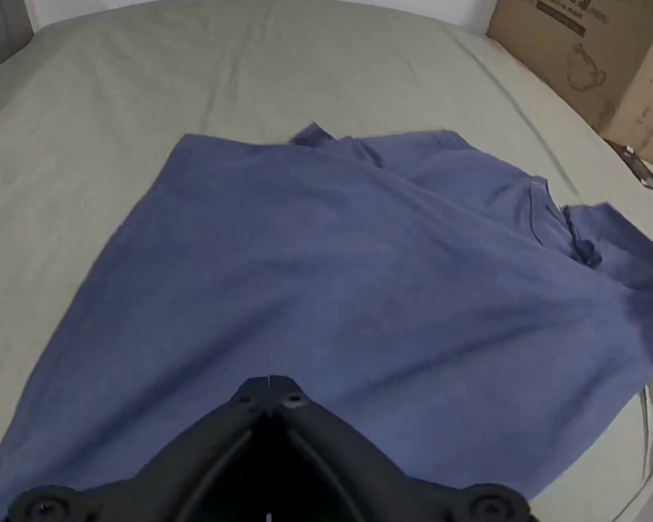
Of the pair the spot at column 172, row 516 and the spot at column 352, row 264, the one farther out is the spot at column 352, row 264.
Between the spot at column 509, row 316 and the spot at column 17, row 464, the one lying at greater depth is the spot at column 509, row 316.
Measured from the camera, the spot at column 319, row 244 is 24.6 centimetres away.
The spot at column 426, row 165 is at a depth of 32.8 centimetres.
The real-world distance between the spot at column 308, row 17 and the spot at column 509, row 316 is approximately 68.6 centimetres.
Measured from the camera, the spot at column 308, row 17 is 57.7 centimetres away.
